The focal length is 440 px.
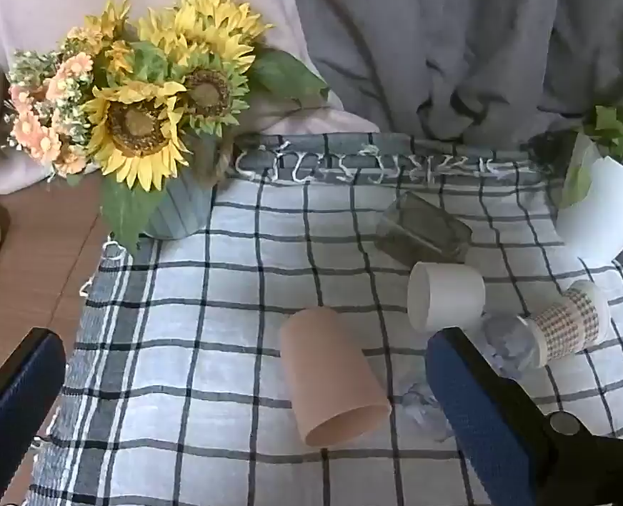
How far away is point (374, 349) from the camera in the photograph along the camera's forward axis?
1.420ft

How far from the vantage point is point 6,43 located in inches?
16.36

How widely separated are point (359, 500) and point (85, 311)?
1.128 feet

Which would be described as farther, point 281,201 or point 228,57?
point 281,201

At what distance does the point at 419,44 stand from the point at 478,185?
0.229 meters

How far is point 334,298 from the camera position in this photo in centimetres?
47.8

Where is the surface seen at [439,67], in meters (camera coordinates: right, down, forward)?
(0.175, -0.237, 0.526)

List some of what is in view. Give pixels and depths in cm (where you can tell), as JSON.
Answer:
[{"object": "pink cup", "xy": [331, 384], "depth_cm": 33.0}, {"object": "blue vase", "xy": [183, 207], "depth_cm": 49.4}, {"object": "white lid", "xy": [600, 305], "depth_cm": 38.4}, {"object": "green plant", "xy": [614, 199], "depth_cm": 43.8}, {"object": "white cup", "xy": [445, 294], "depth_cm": 40.7}, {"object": "dark glass", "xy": [422, 230]}]

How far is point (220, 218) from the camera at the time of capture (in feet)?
1.830

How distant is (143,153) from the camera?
1.150 ft

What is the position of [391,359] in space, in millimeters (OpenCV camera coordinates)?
(81, 106, 425)

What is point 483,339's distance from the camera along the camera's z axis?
442mm

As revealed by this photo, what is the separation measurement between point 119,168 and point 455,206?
438 mm

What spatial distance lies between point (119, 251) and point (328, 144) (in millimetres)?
320

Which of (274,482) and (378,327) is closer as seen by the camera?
(274,482)

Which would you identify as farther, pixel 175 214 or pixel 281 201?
pixel 281 201

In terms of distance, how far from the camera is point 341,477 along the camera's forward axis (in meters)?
0.340

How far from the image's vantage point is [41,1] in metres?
0.378
